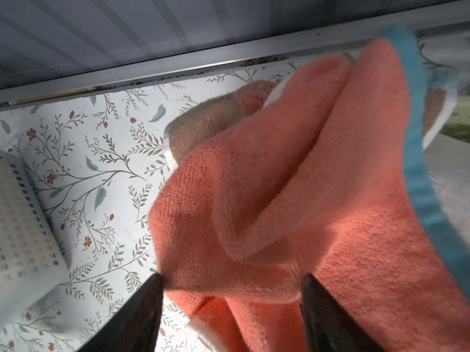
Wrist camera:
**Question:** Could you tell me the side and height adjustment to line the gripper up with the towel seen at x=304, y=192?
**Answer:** It needs 30 mm right and 45 mm up.

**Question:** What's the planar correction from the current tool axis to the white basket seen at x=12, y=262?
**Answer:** Shift 250 mm left and 101 mm down.

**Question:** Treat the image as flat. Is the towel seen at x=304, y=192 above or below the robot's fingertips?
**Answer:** The towel seen at x=304, y=192 appears above the robot's fingertips in the image.

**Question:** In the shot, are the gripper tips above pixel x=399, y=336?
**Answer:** Yes.

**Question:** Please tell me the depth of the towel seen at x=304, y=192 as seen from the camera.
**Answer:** Its depth is about 79 mm.

